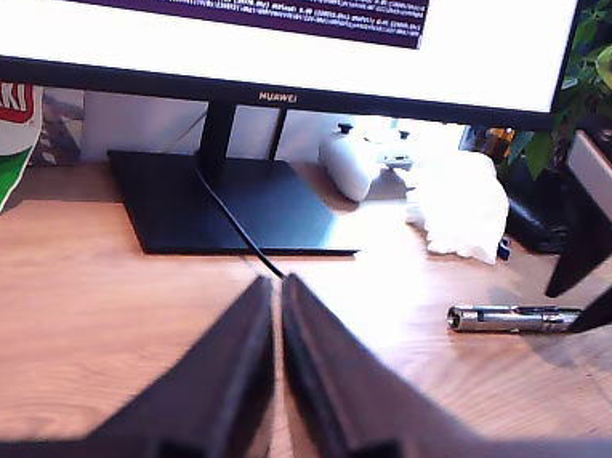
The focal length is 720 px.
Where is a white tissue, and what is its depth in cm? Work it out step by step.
Pixel: (459, 200)
Edges: (407, 216), (507, 202)
Span in the image = sqrt((507 - 407)^2 + (216 - 202)^2) = 101 px
Actual span: about 9.2 cm
Distance from the camera = focal length * actual span / span in the image = 720 * 9.2 / 101 = 65.6 cm
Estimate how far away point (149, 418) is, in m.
0.084
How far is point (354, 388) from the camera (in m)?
0.090
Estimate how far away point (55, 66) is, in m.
0.494
